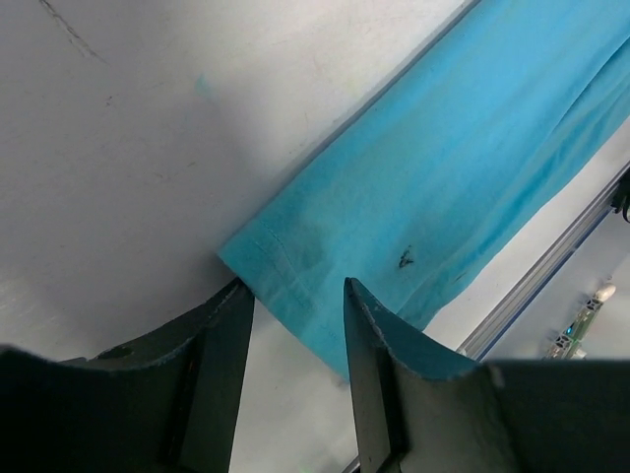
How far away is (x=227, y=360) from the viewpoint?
0.346ft

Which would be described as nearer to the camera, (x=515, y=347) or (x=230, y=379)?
(x=230, y=379)

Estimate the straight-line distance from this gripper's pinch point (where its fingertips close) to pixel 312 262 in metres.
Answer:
0.01

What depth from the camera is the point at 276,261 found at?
0.15m

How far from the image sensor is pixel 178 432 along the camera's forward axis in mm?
70

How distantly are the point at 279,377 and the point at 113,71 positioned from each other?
0.528 ft

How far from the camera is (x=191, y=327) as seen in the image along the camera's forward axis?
9.2 centimetres

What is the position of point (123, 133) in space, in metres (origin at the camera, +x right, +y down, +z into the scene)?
(-0.049, -0.027, 0.098)

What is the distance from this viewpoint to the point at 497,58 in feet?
0.58

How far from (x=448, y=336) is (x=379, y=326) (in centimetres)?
28.7

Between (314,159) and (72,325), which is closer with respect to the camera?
(72,325)

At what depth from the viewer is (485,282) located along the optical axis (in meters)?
0.34

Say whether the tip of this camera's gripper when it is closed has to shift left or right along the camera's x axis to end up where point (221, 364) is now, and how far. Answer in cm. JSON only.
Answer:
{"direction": "left", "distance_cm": 1.8}

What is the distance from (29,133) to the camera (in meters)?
0.09

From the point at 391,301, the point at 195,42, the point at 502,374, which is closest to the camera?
the point at 502,374

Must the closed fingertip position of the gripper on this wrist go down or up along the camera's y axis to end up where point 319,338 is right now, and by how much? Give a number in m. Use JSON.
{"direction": "down", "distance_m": 0.030}

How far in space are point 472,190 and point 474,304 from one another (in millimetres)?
171

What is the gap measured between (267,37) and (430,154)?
0.10 meters

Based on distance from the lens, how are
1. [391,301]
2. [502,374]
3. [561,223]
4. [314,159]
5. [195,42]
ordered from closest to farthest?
[502,374]
[195,42]
[314,159]
[391,301]
[561,223]

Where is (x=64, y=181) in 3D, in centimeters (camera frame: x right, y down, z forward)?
(-6.2, -1.4, 9.5)

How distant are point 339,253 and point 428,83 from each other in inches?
3.11

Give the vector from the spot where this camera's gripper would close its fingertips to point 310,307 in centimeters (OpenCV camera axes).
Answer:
(0.5, 1.3, 2.1)

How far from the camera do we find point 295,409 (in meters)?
0.23

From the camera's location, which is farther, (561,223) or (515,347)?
(515,347)

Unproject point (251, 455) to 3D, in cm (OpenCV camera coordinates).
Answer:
(-3.6, 12.7, 22.5)

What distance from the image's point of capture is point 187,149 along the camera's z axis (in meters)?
0.11

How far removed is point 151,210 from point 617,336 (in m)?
1.23
